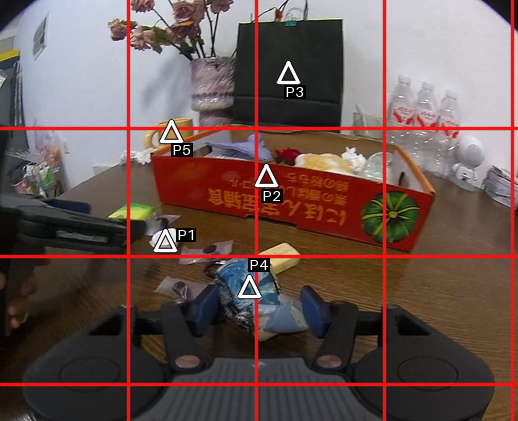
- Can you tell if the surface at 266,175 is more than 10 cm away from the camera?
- Yes.
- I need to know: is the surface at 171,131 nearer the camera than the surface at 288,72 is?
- No.
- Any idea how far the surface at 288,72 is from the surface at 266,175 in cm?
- 36.4 cm.
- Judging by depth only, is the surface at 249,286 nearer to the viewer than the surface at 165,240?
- Yes.
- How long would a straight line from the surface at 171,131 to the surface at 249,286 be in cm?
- 51.3 cm.
